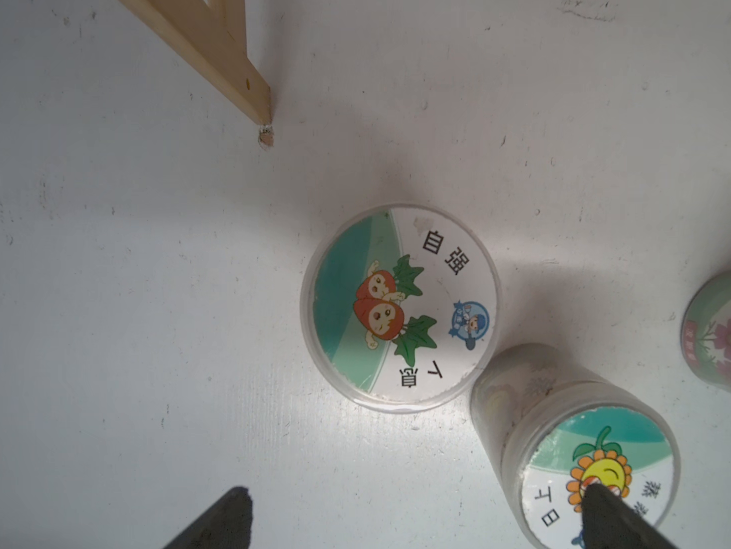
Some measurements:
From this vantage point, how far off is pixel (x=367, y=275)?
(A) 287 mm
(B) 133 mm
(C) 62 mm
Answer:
B
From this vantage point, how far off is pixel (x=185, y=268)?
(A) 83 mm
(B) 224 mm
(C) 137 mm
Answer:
B
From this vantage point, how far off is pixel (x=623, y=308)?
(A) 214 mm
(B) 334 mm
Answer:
A
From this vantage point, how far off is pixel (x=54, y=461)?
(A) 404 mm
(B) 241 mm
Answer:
B
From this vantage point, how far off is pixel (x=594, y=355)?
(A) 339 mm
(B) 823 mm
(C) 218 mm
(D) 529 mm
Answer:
C
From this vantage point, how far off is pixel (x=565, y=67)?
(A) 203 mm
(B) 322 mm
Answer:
A
